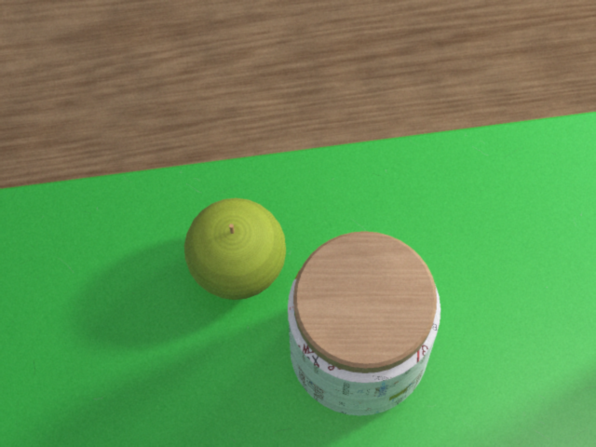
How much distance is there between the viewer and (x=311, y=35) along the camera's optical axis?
1911mm

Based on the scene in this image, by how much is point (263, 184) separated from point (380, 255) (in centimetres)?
15.6

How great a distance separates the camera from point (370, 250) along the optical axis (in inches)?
27.45

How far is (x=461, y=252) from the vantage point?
0.810 m

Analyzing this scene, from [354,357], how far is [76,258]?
0.228 m

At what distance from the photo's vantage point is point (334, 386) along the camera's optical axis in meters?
0.710

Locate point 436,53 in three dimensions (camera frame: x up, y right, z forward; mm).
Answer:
(259, 211, 1897)

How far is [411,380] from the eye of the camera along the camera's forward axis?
727 mm

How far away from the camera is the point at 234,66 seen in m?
1.893

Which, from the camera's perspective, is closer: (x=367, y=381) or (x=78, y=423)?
(x=367, y=381)

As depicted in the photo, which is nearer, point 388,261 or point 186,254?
point 388,261

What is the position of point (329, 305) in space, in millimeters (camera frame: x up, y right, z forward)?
(-45, 17, 686)

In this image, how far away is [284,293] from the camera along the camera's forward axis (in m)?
0.801

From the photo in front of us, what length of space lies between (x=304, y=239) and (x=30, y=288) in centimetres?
18.0

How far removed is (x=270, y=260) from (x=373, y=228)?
90 mm

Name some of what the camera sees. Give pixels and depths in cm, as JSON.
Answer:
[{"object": "jar", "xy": [362, 322], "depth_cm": 68.2}]

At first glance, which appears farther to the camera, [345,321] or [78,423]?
[78,423]

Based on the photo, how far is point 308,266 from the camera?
0.694m
